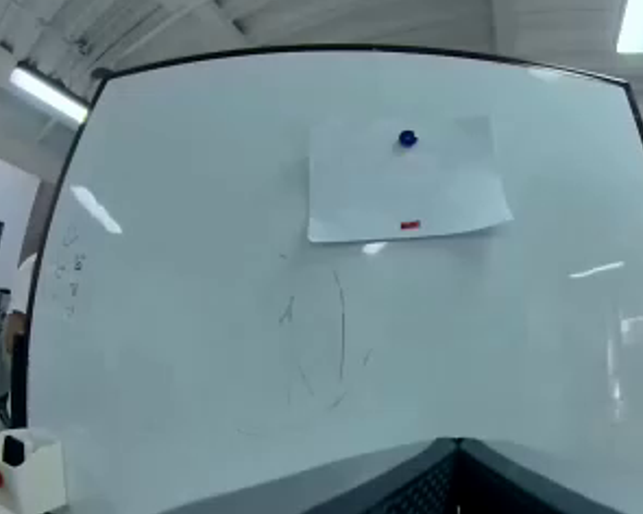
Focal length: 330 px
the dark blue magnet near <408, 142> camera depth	49.1 centimetres
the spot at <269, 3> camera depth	163.6 centimetres
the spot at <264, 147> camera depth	54.0 centimetres
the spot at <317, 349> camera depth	42.7 centimetres
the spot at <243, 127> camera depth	56.2 centimetres
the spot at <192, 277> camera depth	49.4 centimetres
